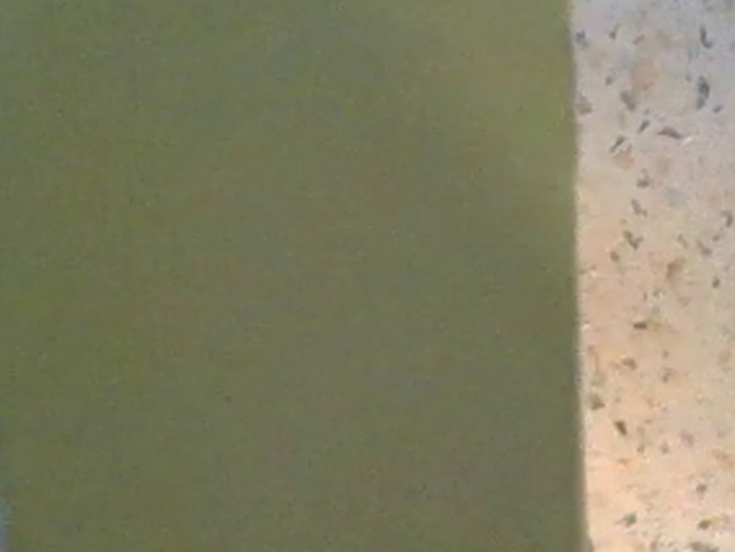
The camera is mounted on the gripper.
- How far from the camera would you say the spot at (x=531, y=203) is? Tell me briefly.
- The z-distance from the camera to the spot at (x=531, y=203) is 2.2 inches.
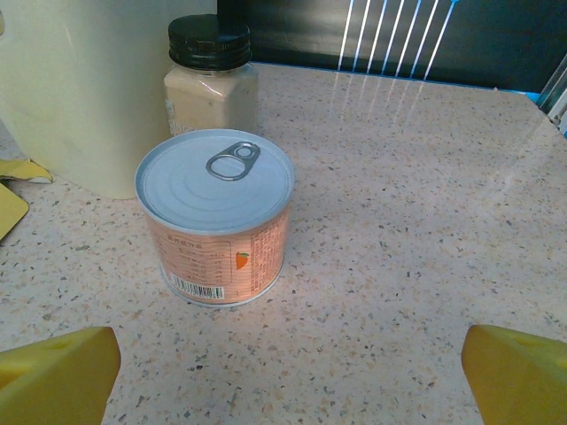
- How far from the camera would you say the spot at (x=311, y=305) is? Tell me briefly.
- The z-distance from the camera to the spot at (x=311, y=305) is 7.5 inches.
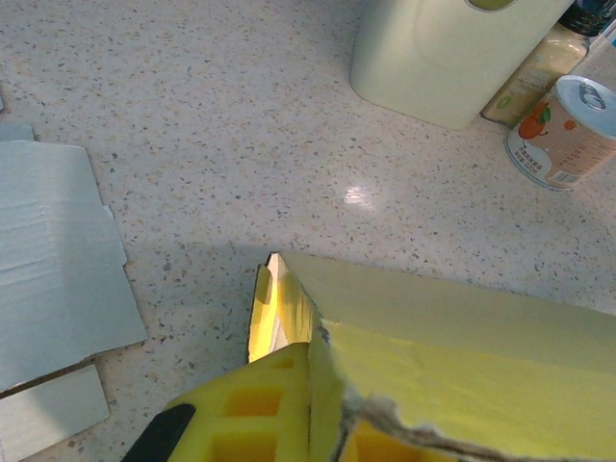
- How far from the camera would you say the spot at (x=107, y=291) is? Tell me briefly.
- The z-distance from the camera to the spot at (x=107, y=291) is 7.1 inches.
